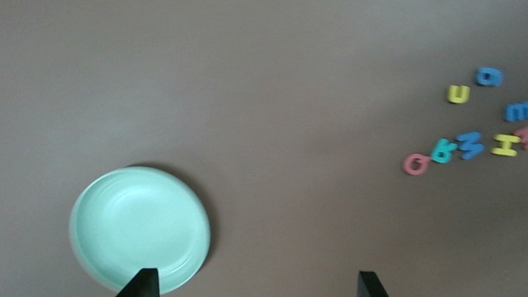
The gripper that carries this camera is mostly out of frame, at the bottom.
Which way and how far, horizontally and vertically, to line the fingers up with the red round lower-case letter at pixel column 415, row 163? right: 211 millimetres, up: 28 millimetres
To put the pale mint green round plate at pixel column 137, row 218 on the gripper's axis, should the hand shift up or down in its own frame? down
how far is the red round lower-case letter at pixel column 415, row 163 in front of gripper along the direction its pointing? 340 millimetres
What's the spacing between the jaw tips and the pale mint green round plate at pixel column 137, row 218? 399 millimetres
